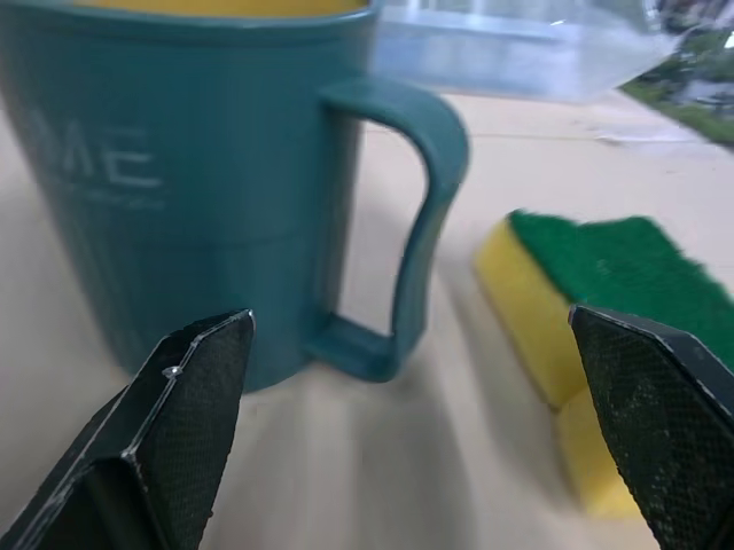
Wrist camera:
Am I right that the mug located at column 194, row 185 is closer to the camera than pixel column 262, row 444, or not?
yes
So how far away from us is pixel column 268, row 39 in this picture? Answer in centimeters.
7.2cm
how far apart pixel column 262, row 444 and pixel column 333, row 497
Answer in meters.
0.022m
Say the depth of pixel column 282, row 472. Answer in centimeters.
10.8cm
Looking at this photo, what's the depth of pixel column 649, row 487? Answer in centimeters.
7.1cm
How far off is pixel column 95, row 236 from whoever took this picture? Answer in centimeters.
9.4cm
